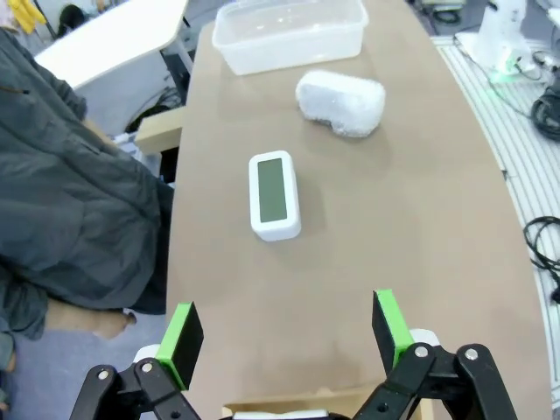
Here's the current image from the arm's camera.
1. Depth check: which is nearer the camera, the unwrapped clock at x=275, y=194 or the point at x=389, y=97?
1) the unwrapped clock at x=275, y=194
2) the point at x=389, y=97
1)
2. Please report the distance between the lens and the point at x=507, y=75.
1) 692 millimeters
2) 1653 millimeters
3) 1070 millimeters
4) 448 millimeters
1)
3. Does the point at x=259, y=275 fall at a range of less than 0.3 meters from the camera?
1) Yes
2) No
2)
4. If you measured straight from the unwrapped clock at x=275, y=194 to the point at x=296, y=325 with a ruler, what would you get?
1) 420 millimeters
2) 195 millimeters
2)
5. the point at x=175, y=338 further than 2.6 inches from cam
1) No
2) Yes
2)
